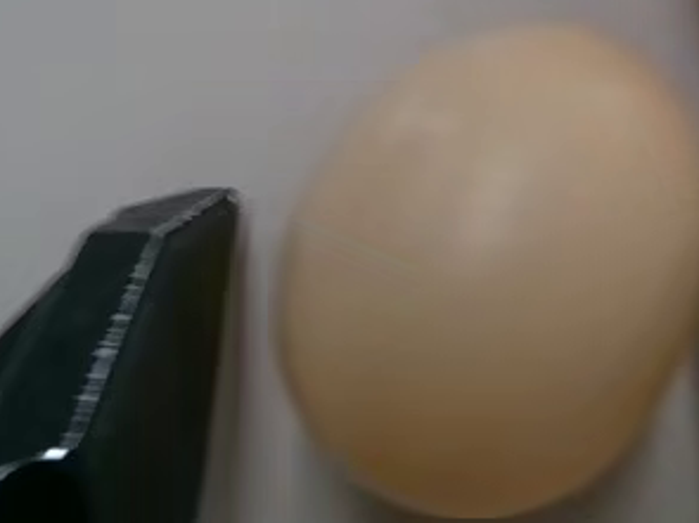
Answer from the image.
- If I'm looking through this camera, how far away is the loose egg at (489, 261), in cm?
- 7.5 centimetres
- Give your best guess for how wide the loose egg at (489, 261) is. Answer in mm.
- 37 millimetres
